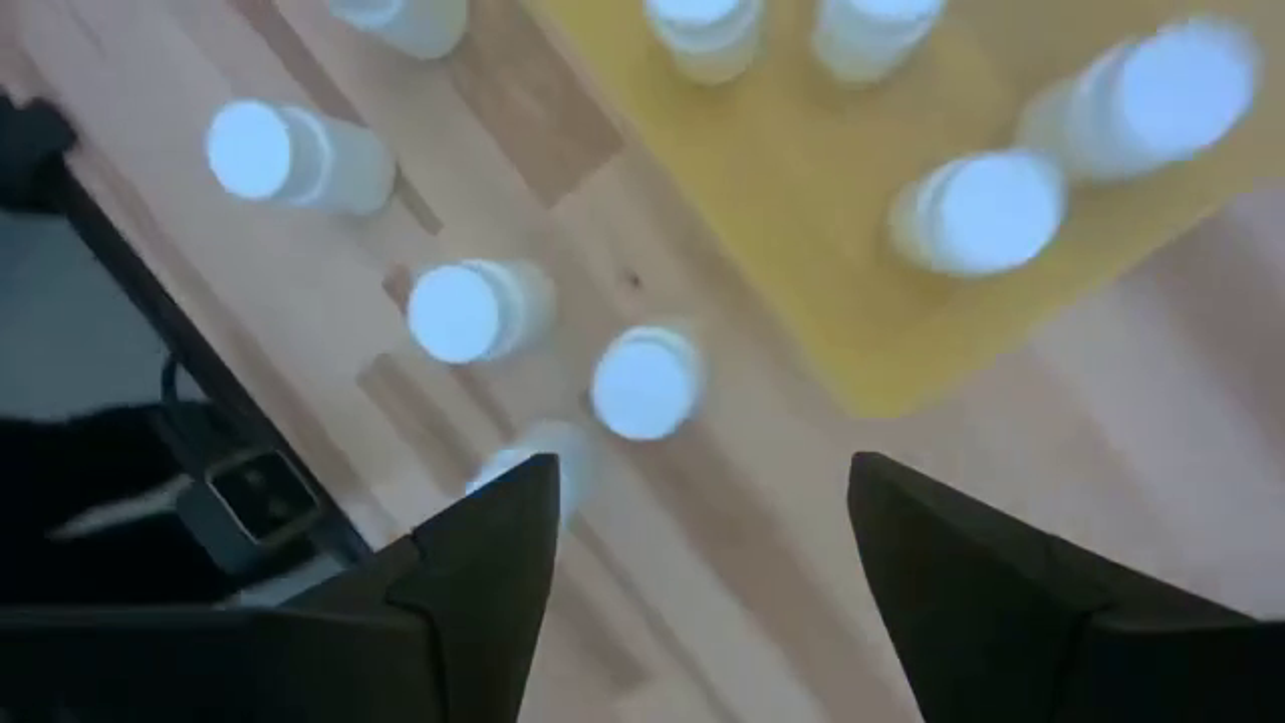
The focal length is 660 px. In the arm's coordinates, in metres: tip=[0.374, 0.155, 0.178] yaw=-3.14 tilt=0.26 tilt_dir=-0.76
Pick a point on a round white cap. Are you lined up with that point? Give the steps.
Round white cap: at (452, 308)
Spot straight below the gripper: (752, 335)
Offset right in the picture ≈ -0.105 m
Offset up in the picture ≈ 0.016 m
Picture right, in the arm's axes = (cos(yaw), sin(yaw)) = (cos(-3.14), sin(-3.14)) = (-1.000, -0.002)
Picture up, in the arm's axes = (-sin(yaw), cos(yaw)) = (0.002, -1.000)
Move = offset right · picture right + offset up · picture up = -0.105 · (-1.000, -0.002) + 0.016 · (0.002, -1.000) = (0.105, -0.016) m
Goal = tip + move = (0.374, 0.155) + (0.105, -0.016) = (0.479, 0.139) m
Length of the move = √(0.105² + (-0.016)²) = 0.106 m
Lined up (within 0.02 m)? 0.106 ≥ 0.02, so no
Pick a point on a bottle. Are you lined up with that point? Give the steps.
Bottle: at (292, 157)
Spot straight below the gripper: (752, 335)
Offset right in the picture ≈ -0.167 m
Offset up in the picture ≈ 0.070 m
Picture right, in the arm's axes = (cos(yaw), sin(yaw)) = (cos(-3.14), sin(-3.14)) = (-1.000, -0.002)
Picture up, in the arm's axes = (-sin(yaw), cos(yaw)) = (0.002, -1.000)
Move = offset right · picture right + offset up · picture up = -0.167 · (-1.000, -0.002) + 0.070 · (0.002, -1.000) = (0.167, -0.070) m
Goal = tip + move = (0.374, 0.155) + (0.167, -0.070) = (0.541, 0.085) m
Length of the move = √(0.167² + (-0.070)²) = 0.181 m
Lined up (within 0.02 m)? 0.181 ≥ 0.02, so no
